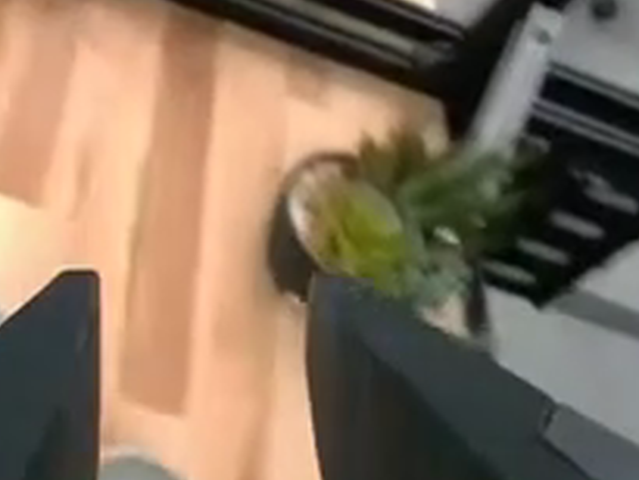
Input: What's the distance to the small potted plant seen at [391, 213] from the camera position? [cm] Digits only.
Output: 58.0
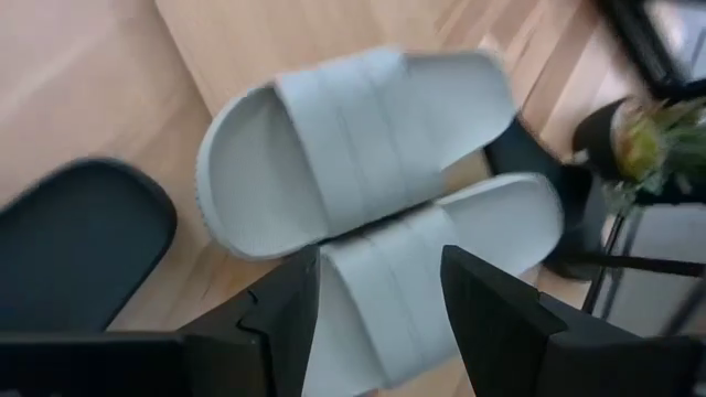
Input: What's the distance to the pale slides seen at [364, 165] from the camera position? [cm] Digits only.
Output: 19.2
